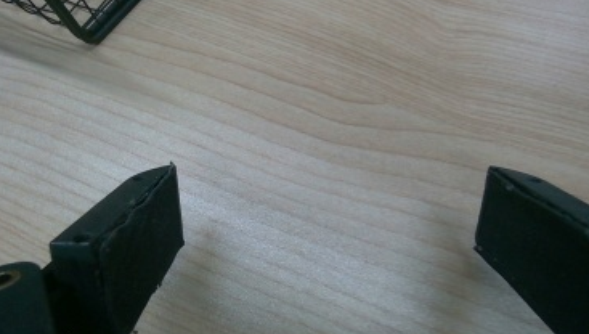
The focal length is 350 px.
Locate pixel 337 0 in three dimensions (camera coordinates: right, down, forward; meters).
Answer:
(0.019, -0.073, 0.152)

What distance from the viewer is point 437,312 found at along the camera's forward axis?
0.100 m

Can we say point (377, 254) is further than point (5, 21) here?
No

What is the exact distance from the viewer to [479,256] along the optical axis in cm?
10.6

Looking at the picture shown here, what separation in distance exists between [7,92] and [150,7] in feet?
0.216

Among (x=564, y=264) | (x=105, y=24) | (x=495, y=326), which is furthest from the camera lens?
(x=105, y=24)

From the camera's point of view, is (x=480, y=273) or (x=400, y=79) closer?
(x=480, y=273)

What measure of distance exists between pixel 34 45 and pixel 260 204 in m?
0.121

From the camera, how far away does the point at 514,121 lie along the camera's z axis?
0.409 ft

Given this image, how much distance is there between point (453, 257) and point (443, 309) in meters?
0.015

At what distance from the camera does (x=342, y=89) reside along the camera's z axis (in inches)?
5.20

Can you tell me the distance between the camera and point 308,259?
10.7 centimetres

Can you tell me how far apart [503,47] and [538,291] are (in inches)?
4.18

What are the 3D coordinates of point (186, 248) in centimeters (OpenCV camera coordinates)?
(-3.3, 2.5, 10.9)

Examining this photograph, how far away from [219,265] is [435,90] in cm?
9.9

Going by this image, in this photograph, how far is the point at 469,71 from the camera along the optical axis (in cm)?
13.4

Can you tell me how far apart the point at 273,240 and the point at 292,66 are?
0.225 feet

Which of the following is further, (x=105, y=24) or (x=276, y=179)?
(x=105, y=24)

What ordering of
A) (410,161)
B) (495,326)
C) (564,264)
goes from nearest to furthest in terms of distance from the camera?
(564,264), (495,326), (410,161)

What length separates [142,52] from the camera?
5.59 inches

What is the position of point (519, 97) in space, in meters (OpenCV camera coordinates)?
(0.084, -0.026, 0.129)

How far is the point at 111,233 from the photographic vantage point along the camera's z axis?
6.1 centimetres

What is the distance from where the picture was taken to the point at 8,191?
0.388 feet
